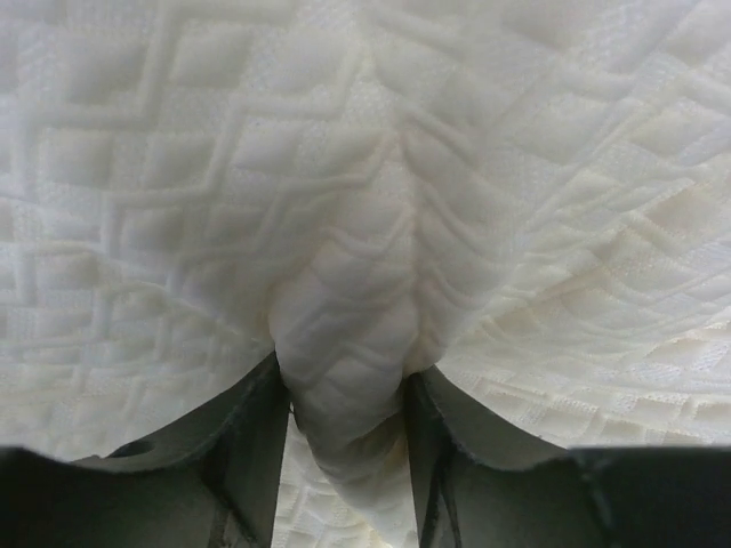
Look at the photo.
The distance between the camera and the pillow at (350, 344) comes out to 11.5 cm.
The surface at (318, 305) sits 11.4 cm from the camera.
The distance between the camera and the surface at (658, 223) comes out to 11.7 cm.
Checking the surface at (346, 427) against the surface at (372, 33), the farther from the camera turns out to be the surface at (346, 427).
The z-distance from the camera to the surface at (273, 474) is 10.5 cm.
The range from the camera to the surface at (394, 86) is 10.0 cm.
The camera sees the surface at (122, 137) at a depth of 10.1 cm.
